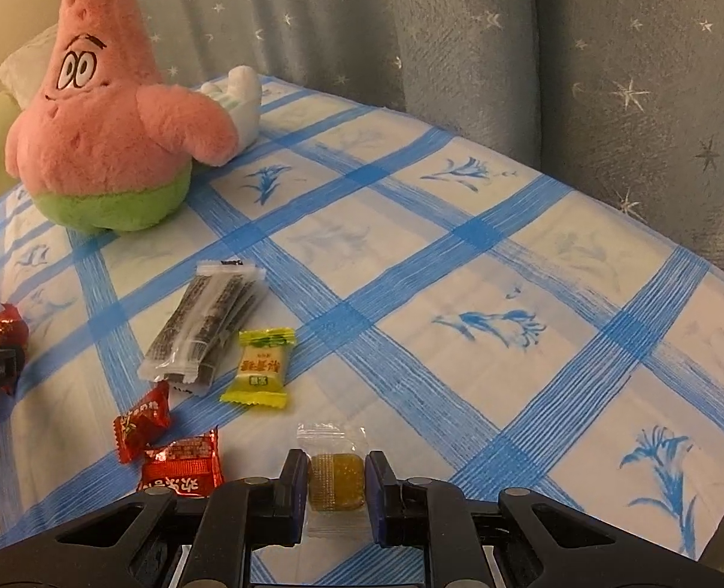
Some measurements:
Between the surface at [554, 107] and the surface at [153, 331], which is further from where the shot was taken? the surface at [554, 107]
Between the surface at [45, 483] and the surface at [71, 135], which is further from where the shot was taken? the surface at [71, 135]
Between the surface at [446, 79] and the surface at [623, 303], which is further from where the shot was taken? the surface at [446, 79]
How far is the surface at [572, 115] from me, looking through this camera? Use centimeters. roughly 36.2 cm
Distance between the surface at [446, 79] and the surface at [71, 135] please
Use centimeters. roughly 30.1 cm
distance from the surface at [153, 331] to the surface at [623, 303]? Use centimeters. roughly 28.1 cm
